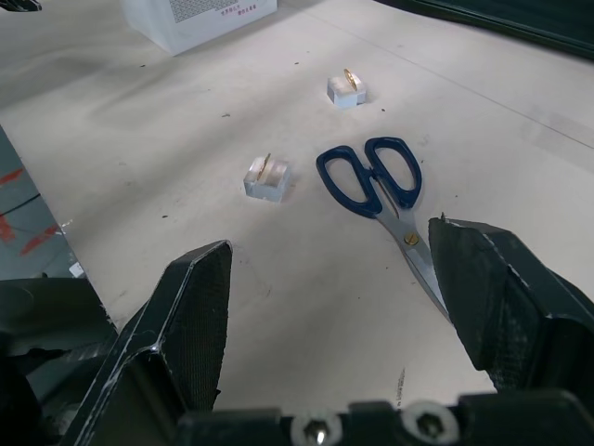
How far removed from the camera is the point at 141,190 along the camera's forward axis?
0.299 meters

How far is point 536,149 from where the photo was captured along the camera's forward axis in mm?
329

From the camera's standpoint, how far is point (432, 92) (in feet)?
1.256

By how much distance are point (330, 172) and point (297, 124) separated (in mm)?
70

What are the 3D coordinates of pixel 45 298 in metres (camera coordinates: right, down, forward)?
(-0.302, 0.095, 0.443)

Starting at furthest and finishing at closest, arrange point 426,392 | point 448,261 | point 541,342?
point 426,392 > point 448,261 > point 541,342

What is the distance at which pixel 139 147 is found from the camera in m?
0.331

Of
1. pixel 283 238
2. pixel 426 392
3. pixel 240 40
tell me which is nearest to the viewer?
pixel 426 392

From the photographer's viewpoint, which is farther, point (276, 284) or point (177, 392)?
point (276, 284)

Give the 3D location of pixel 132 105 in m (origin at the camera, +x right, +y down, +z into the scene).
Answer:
(-0.163, -0.118, 0.370)

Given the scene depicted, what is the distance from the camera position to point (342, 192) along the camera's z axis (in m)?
0.287

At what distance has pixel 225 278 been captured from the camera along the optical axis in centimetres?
9.7

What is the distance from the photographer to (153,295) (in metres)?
0.070

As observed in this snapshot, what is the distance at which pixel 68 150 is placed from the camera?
12.99 inches

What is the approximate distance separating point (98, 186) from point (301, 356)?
217 millimetres

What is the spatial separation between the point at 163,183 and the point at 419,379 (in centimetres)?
23.7

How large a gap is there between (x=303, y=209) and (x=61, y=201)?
0.196 metres

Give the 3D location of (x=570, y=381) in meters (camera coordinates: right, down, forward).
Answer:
(0.046, 0.027, 0.060)

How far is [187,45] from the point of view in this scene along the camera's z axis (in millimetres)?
429

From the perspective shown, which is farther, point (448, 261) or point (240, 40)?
point (240, 40)

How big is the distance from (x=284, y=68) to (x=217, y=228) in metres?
0.228

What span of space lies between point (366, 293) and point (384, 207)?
0.239 ft

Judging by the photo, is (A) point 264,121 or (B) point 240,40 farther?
(B) point 240,40
